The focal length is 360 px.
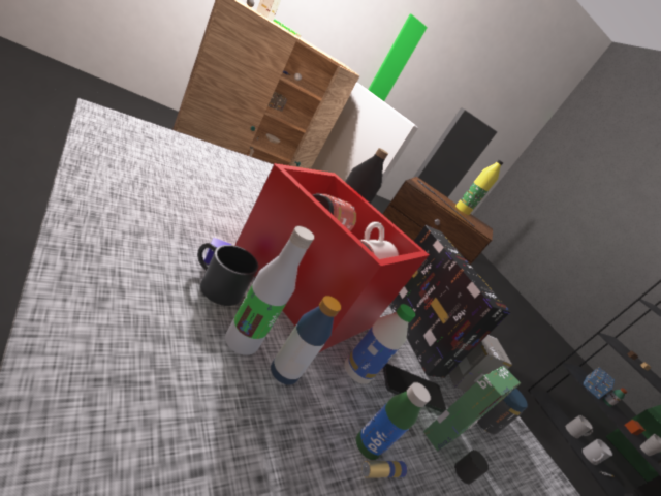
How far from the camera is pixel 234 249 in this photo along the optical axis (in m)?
0.68

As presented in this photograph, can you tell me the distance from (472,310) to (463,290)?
49mm

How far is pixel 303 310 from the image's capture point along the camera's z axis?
0.69m

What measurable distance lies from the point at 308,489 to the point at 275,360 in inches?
7.32

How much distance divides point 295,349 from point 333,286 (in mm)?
138

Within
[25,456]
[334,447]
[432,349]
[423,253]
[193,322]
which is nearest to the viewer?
[25,456]

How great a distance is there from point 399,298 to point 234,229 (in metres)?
0.44

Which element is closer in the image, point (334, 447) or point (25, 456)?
point (25, 456)

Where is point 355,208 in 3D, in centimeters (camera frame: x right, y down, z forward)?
(5.7, -9.0, 82.2)

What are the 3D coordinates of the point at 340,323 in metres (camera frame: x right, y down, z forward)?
(0.017, 0.135, 0.646)

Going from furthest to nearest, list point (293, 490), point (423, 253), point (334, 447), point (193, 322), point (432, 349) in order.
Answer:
1. point (432, 349)
2. point (423, 253)
3. point (193, 322)
4. point (334, 447)
5. point (293, 490)

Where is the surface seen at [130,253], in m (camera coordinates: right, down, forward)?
(-0.352, 0.010, 0.639)

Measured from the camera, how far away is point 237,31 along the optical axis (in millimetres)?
1725

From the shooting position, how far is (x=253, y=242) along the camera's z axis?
2.490 feet

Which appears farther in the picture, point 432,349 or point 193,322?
point 432,349

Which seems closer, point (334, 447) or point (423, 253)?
point (334, 447)

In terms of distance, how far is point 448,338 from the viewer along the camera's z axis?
2.512ft

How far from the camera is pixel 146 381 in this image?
0.47 m

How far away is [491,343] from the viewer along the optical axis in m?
0.81

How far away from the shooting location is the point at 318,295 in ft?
2.17

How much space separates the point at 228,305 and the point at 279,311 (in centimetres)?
14.6

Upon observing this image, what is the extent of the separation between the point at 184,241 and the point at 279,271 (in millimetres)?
318

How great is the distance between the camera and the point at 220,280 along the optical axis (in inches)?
24.57
